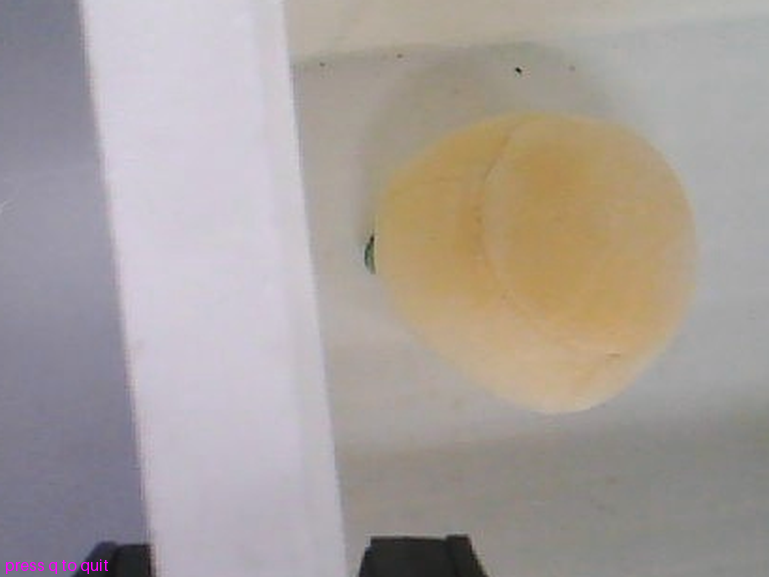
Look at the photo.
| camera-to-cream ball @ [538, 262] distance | 24 cm |
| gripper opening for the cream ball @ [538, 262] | 8 cm |
